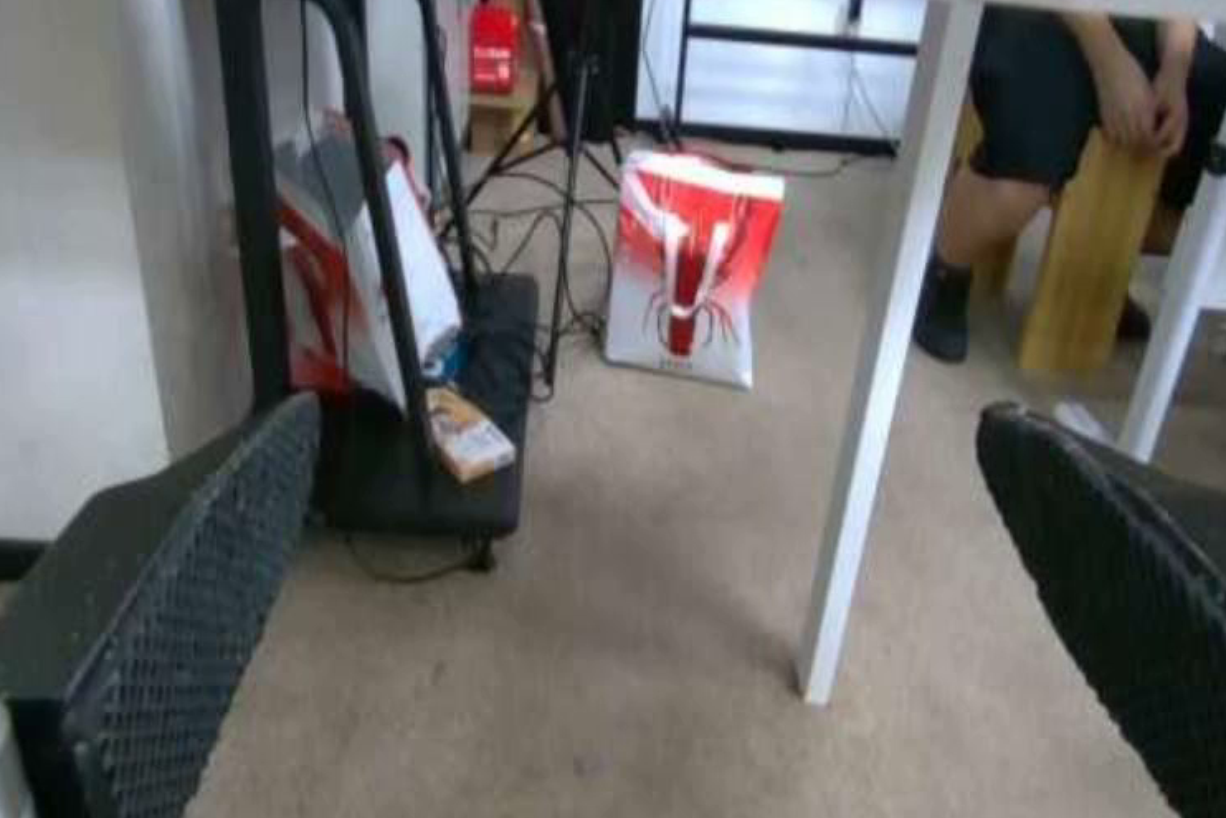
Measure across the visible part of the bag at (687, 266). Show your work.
Physical span ≈ 27.2 cm
Edge pixels: (615, 254), (758, 278)
Span in pixels = √((758 - 615)² + (278 - 254)²) = 145 px
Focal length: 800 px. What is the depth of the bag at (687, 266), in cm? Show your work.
Distance from the camera = focal length × physical span / span in pixels = 800 × 27.2 / 145 = 150.1 cm
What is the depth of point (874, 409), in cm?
80.3
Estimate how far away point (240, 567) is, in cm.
8.9
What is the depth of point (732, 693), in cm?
98.5
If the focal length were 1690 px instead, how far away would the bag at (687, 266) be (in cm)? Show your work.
Distance from the camera = focal length × physical span / span in pixels = 1690 × 27.2 / 145 = 317.0 cm
